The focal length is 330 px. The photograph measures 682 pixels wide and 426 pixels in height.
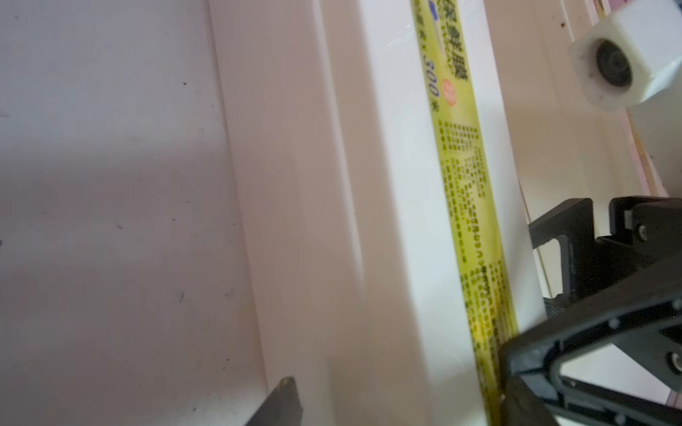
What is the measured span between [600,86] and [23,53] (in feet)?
0.682

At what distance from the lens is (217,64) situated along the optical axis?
156 mm

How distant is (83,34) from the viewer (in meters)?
0.134

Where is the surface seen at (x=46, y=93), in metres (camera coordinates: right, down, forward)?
(-0.094, -0.037, 0.126)

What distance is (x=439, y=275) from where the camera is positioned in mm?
84

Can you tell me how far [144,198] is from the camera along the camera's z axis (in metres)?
0.135

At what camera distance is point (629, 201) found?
0.137 metres

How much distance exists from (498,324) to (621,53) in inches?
4.12

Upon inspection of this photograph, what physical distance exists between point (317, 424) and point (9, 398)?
0.086 meters

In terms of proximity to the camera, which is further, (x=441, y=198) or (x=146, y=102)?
(x=146, y=102)

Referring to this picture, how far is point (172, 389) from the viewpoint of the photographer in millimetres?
130

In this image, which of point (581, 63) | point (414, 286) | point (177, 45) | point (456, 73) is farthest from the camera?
point (177, 45)

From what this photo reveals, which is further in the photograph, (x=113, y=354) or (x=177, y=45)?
(x=177, y=45)

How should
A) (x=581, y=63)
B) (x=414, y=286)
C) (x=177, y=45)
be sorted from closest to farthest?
(x=414, y=286), (x=581, y=63), (x=177, y=45)

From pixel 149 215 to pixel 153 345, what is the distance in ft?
0.141

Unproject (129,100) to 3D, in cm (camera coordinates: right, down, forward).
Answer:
(-7.6, -3.9, 13.7)

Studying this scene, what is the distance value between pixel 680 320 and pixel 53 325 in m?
0.182

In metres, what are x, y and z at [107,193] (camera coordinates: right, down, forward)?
(-0.078, -0.006, 0.130)

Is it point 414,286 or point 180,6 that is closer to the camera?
point 414,286

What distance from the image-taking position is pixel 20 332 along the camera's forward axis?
0.377ft

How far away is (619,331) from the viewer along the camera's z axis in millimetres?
84

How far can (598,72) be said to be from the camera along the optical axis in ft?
0.392

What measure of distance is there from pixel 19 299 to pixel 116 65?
7.9cm
